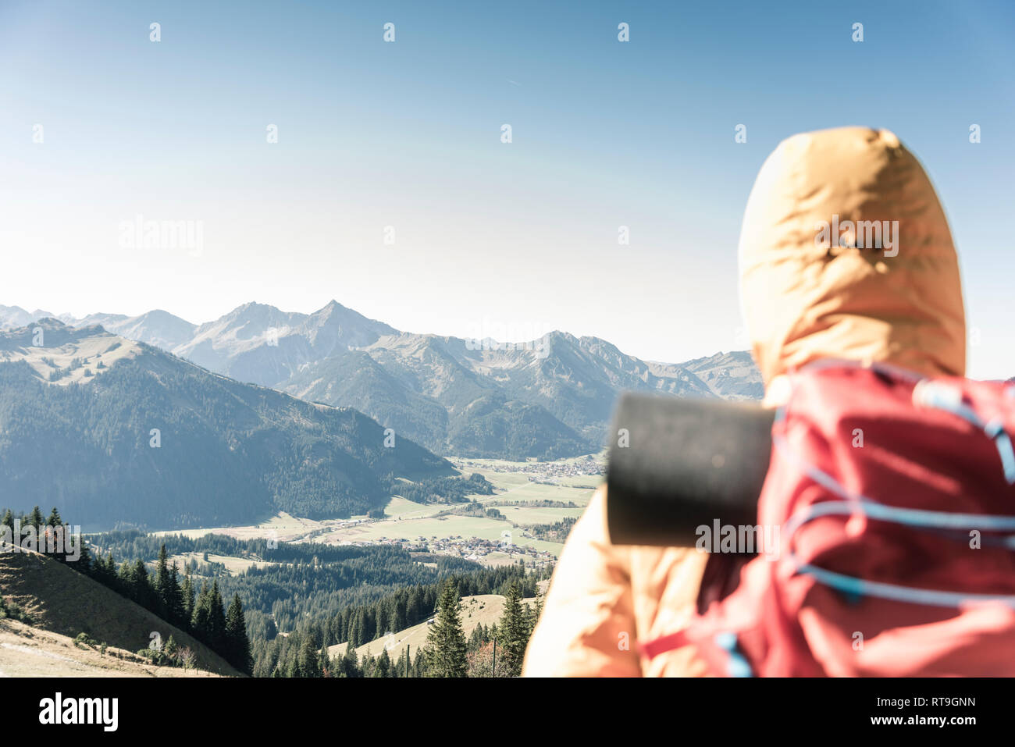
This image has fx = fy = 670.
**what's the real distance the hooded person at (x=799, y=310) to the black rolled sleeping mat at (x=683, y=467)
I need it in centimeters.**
I'd say 25.5 centimeters.

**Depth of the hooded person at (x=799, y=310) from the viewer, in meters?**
Somewhere near 0.856 meters.

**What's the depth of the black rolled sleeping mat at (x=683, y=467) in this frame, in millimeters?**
Somewhere near 809 millimeters.

